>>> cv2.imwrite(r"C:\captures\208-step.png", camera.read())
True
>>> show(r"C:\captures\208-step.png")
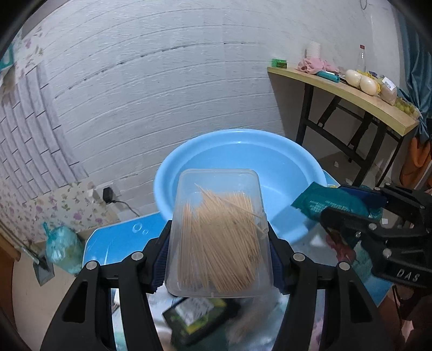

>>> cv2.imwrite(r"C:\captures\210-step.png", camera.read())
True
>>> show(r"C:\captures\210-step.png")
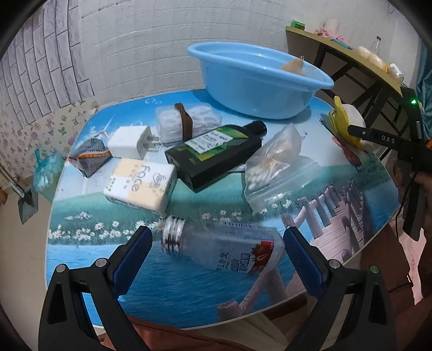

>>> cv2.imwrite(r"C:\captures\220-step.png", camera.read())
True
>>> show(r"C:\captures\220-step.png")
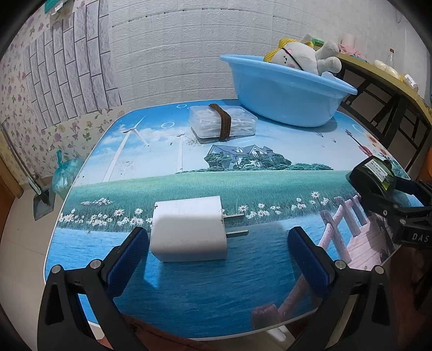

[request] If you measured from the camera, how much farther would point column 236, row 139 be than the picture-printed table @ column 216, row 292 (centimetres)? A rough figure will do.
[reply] about 12 centimeters
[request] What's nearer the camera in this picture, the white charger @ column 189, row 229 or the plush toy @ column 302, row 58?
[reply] the white charger
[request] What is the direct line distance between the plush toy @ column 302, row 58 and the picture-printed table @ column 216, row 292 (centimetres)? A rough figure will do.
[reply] about 27 centimeters
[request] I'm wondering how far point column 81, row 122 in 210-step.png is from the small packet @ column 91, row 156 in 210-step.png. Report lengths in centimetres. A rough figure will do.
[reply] about 76 centimeters
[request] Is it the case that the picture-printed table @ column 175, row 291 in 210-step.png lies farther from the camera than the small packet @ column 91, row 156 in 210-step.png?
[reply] no
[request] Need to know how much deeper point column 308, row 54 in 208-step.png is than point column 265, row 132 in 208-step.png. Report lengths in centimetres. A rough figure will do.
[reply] about 20 centimeters
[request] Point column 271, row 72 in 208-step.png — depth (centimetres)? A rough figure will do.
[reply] about 57 centimeters
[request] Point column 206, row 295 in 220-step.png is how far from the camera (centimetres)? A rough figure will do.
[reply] about 9 centimeters
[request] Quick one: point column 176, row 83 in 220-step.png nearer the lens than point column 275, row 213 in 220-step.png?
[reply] no
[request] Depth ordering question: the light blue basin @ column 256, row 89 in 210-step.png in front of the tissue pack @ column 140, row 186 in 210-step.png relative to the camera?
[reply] no
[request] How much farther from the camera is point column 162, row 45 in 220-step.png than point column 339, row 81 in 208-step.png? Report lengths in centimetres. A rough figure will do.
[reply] 8 centimeters
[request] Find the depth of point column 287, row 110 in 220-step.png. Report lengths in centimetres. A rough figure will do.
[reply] about 21 centimeters
